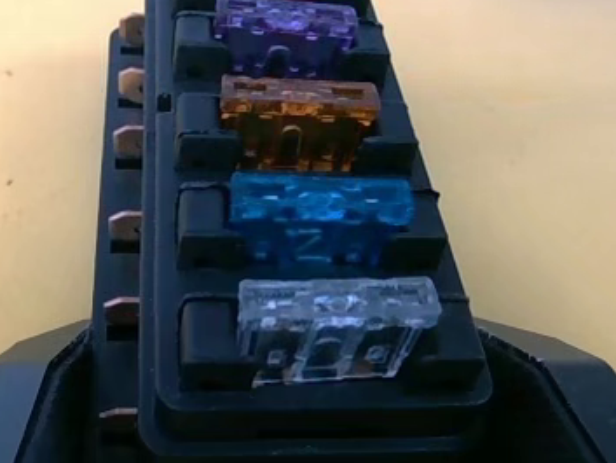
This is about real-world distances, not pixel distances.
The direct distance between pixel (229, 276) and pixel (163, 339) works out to 1.2 cm.
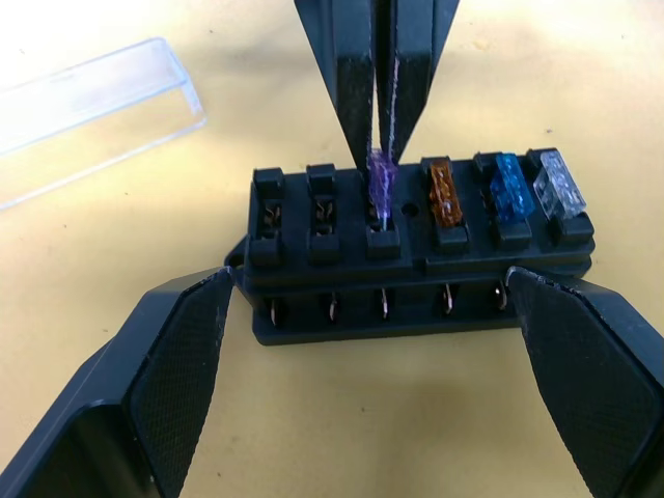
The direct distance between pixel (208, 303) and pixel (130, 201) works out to 9.1 cm.
